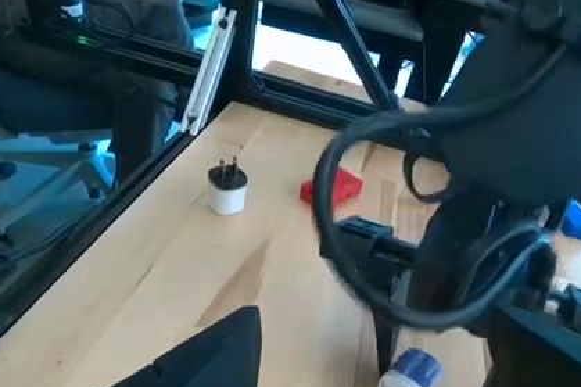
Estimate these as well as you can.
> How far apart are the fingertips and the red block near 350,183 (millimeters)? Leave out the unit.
364
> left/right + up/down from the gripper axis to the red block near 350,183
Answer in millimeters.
left: 3, down: 49
